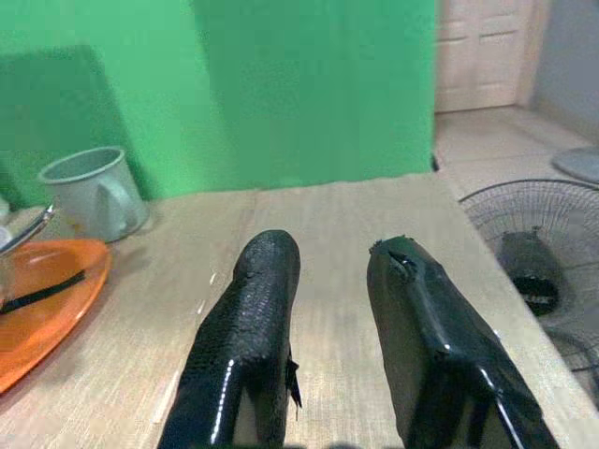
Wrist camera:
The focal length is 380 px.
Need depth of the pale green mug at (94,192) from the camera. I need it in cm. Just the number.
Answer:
38.3
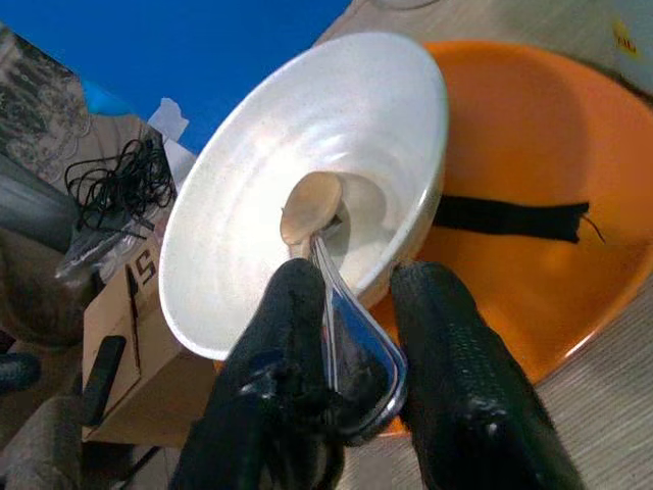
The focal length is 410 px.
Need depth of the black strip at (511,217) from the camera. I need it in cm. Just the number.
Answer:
17.5
